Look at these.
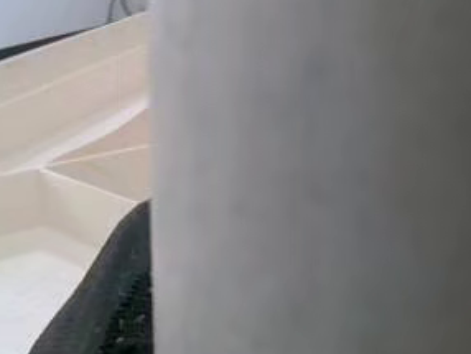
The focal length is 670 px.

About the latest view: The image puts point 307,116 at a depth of 45 mm.
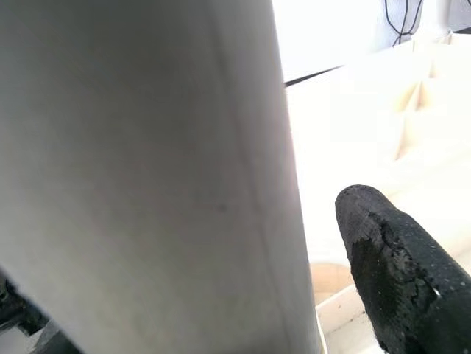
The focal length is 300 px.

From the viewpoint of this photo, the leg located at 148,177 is 42 mm away.
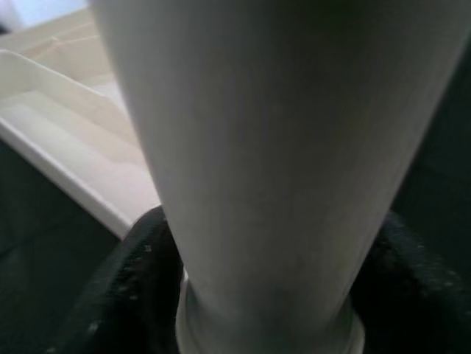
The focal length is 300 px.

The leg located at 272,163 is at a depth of 42 mm.
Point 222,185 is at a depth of 46 mm.
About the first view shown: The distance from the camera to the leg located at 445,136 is 43 mm.
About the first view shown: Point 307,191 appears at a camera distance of 48 mm.
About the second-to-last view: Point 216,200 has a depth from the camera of 46 mm.
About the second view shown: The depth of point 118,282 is 50 mm.
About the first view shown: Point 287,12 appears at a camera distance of 44 mm.
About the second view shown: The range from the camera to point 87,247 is 46 mm.
